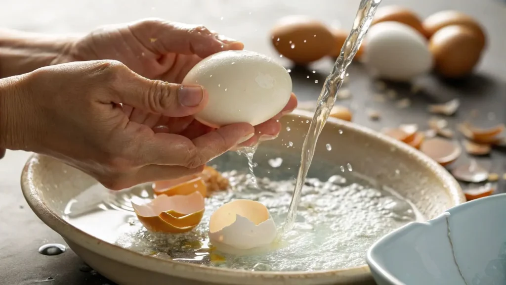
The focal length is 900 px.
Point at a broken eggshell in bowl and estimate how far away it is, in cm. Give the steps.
Pixel: (171, 212)
Opposite edges: (137, 217), (204, 208)
Apparent size = sqrt((204 - 137)^2 + (217 - 208)^2) = 68 px
True size ≈ 4.0 cm
Distance from the camera = focal length * true size / apparent size = 900 * 4.0 / 68 = 52.9 cm
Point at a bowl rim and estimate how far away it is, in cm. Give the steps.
Pixel: (209, 270)
Opposite edges: (51, 227), (461, 194)
Apparent size = sqrt((461 - 51)^2 + (227 - 194)^2) = 411 px
True size ≈ 20.5 cm
Distance from the camera = focal length * true size / apparent size = 900 * 20.5 / 411 = 44.9 cm
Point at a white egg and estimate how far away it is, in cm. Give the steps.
Pixel: (240, 87)
Opposite edges: (182, 82), (290, 89)
Apparent size = sqrt((290 - 182)^2 + (89 - 82)^2) = 108 px
True size ≈ 6.1 cm
Distance from the camera = focal length * true size / apparent size = 900 * 6.1 / 108 = 50.8 cm
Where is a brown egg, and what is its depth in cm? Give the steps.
Pixel: (301, 39)
Opposite edges: (271, 33), (332, 45)
Apparent size = sqrt((332 - 271)^2 + (45 - 33)^2) = 62 px
True size ≈ 6.1 cm
Distance from the camera = focal length * true size / apparent size = 900 * 6.1 / 62 = 88.5 cm
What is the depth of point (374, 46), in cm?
86.6
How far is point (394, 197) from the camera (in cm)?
57.7
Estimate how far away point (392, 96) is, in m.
0.835
